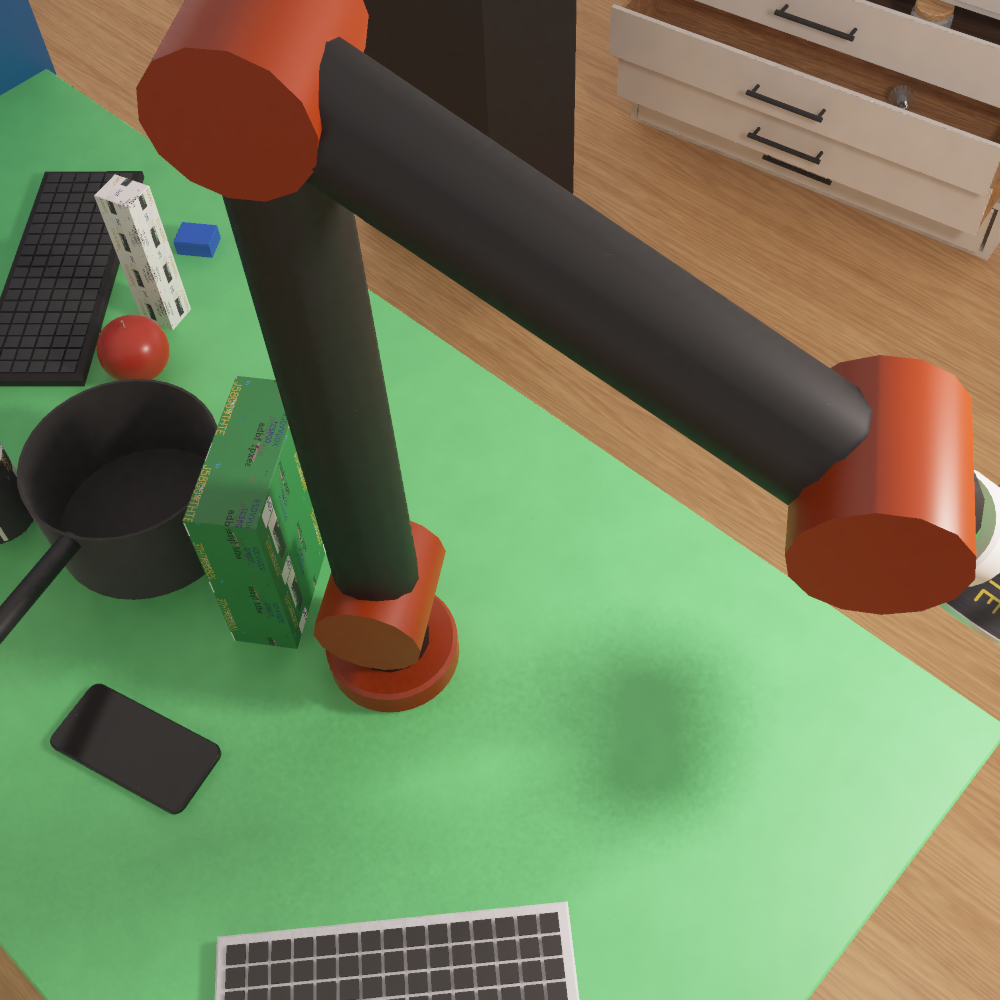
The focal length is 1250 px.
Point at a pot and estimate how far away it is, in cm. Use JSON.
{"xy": [114, 489], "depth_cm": 135.4}
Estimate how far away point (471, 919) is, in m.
1.069
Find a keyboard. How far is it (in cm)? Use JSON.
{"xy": [58, 284], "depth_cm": 151.8}
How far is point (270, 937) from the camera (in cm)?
106.6
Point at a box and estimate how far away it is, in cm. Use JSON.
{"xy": [143, 250], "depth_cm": 138.5}
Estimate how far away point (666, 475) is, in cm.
244.1
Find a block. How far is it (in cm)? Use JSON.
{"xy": [197, 239], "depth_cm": 154.5}
